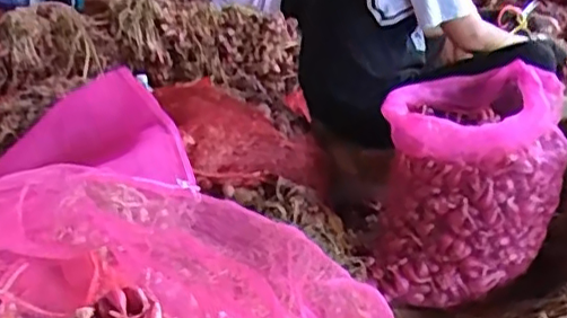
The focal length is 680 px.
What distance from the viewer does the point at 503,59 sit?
1400 mm

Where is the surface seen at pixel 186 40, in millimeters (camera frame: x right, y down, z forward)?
(-303, -374, 2153)

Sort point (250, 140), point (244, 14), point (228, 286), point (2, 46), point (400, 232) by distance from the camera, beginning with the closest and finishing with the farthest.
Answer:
1. point (228, 286)
2. point (400, 232)
3. point (250, 140)
4. point (2, 46)
5. point (244, 14)

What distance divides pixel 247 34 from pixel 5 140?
34.78 inches

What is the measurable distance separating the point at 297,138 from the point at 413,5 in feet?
1.313

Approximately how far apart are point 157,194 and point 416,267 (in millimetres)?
503

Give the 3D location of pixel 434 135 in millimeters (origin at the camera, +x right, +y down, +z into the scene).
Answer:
(275, -42, 1237)

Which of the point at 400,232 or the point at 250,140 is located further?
the point at 250,140

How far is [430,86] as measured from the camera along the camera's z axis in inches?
54.76

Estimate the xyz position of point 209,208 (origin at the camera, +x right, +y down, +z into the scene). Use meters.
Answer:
(-0.137, 0.091, 1.261)

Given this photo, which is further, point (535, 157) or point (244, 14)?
point (244, 14)

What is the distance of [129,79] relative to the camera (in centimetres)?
149.2

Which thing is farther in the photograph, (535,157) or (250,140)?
(250,140)

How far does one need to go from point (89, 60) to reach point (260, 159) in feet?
2.169

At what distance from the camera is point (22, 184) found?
537 mm

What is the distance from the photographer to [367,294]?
16.52 inches

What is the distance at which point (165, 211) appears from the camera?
122.3 cm

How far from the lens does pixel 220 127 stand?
1.448 metres

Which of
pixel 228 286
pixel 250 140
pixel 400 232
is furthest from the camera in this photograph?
pixel 250 140

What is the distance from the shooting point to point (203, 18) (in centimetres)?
215.0

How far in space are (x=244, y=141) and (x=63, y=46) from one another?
2.451 ft

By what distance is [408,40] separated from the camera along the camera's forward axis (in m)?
1.583

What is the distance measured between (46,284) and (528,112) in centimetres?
86.8
